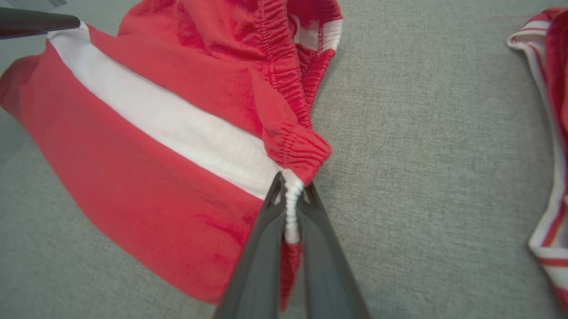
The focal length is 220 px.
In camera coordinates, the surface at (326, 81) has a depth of 15.0 centimeters.
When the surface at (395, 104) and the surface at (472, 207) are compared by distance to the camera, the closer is the surface at (472, 207).
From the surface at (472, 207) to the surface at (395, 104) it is 6.8 centimeters.
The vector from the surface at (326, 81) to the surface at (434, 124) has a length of 7.1 centimeters.
